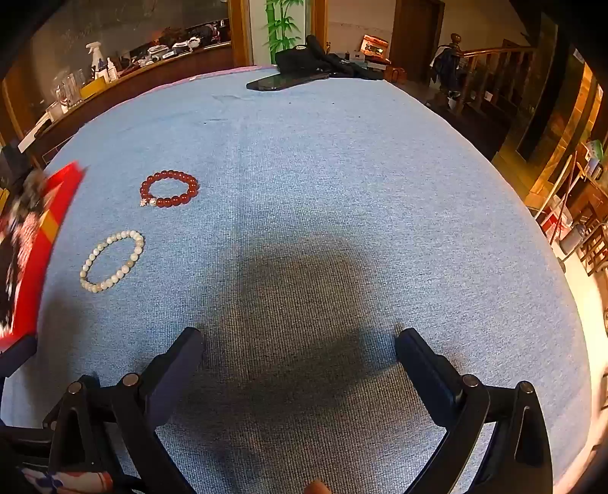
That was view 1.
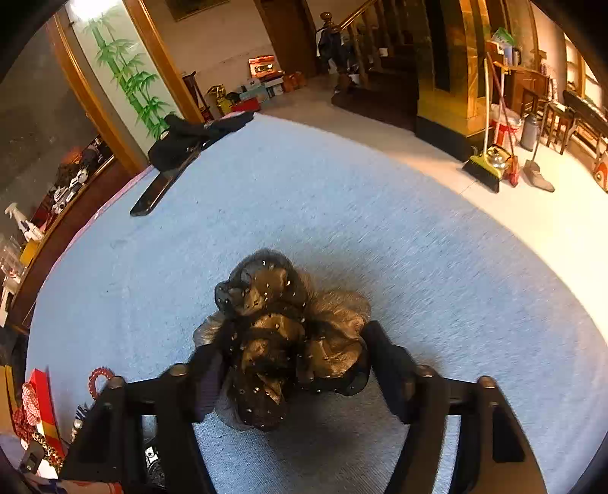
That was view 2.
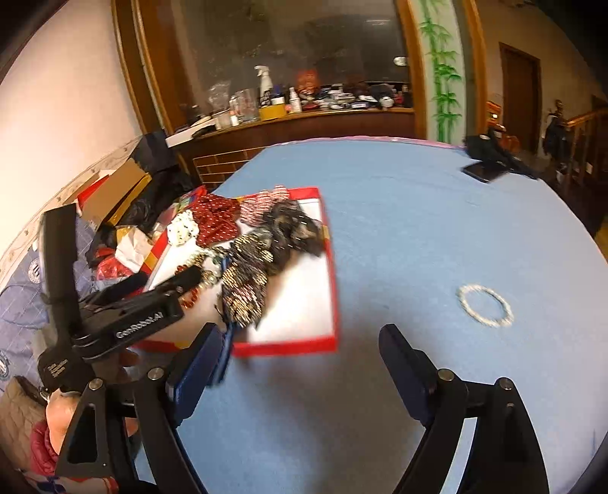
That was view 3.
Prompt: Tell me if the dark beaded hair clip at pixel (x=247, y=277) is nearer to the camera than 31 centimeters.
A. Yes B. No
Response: A

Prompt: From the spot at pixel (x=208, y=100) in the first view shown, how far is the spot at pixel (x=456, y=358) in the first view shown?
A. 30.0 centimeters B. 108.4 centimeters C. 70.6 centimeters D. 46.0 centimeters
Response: D

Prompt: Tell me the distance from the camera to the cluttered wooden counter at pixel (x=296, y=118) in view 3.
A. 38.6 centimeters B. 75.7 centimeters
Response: B

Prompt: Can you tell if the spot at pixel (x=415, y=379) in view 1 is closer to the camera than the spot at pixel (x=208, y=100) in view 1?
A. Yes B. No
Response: A

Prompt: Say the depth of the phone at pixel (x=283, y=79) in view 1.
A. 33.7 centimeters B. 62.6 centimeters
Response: A

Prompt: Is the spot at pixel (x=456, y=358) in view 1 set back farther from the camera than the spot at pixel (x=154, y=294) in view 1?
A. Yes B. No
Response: B

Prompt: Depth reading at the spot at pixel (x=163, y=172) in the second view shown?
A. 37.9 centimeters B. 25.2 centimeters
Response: A

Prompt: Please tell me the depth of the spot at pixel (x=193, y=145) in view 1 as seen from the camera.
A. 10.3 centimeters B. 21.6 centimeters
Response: B

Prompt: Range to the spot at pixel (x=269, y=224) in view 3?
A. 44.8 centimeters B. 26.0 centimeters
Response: B

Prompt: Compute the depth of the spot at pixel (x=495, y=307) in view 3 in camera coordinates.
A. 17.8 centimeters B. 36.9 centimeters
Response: A

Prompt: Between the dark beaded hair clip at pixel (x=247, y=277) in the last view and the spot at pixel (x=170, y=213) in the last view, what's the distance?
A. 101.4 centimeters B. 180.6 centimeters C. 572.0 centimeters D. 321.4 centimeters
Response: A

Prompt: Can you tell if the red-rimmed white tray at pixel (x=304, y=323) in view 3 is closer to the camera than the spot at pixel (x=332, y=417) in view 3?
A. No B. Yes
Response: A

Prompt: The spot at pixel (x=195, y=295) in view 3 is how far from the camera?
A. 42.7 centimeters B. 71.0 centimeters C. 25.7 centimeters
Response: C

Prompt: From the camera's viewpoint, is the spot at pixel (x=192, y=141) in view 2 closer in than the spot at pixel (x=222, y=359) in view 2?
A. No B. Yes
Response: A

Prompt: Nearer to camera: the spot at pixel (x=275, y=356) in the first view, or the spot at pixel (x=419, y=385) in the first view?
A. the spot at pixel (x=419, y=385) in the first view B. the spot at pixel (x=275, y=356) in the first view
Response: A

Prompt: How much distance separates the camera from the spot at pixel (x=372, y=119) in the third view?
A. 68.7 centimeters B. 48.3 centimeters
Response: A

